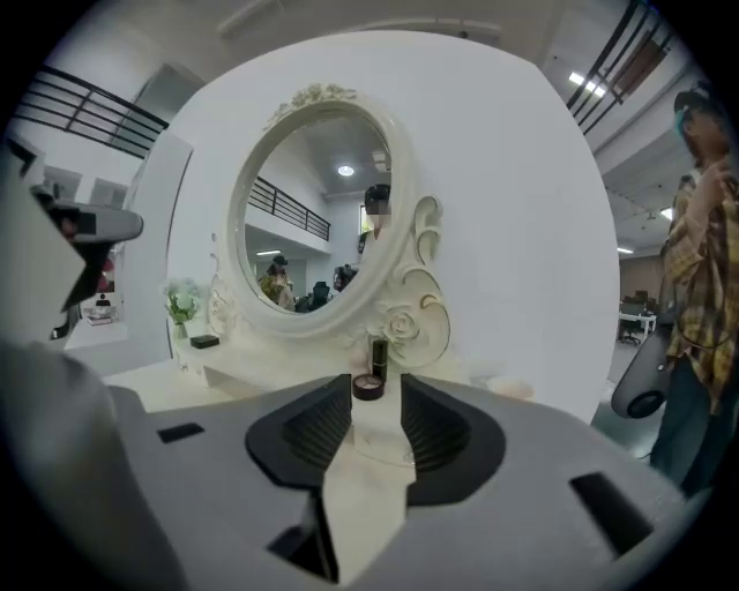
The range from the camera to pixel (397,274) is 12 in.
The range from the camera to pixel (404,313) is 12 in.
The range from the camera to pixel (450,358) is 12 in.
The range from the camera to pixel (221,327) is 17 in.
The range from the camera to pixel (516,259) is 11 in.
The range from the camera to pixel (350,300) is 13 in.
